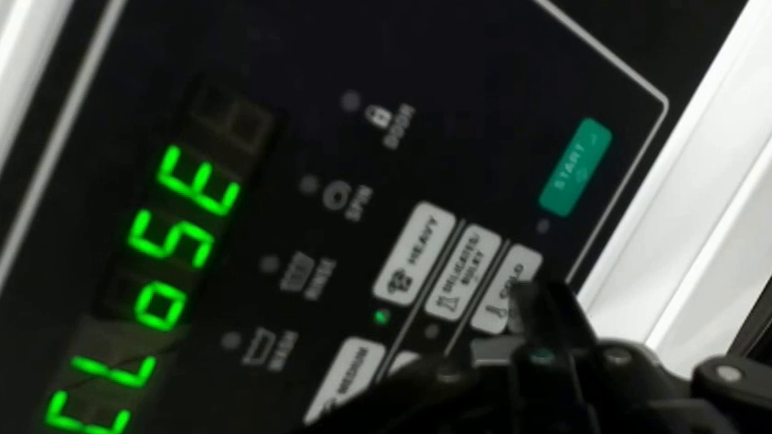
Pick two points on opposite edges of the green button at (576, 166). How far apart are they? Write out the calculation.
Actual span: about 2.4 cm
Endpoints: (551, 211), (600, 124)
Apparent span = sqrt((600 - 551)^2 + (211 - 124)^2) = 100 px
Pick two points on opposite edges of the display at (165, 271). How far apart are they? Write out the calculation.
Actual span: about 1.5 cm
Endpoints: (119, 250), (197, 286)
Apparent span = sqrt((197 - 119)^2 + (286 - 250)^2) = 86 px
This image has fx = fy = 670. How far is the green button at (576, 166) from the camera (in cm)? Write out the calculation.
Distance from the camera = focal length * actual span / apparent span = 670 * 2.4 / 100 = 16.1 cm
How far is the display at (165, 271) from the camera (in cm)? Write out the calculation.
Distance from the camera = focal length * actual span / apparent span = 670 * 1.5 / 86 = 11.7 cm
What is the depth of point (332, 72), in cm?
12.3
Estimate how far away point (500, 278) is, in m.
0.164
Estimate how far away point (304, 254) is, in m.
0.135
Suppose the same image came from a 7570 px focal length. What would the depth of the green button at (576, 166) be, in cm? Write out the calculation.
Distance from the camera = focal length * actual span / apparent span = 7570 * 2.4 / 100 = 181.7 cm
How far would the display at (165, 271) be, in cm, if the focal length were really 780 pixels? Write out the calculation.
Distance from the camera = focal length * actual span / apparent span = 780 * 1.5 / 86 = 13.6 cm
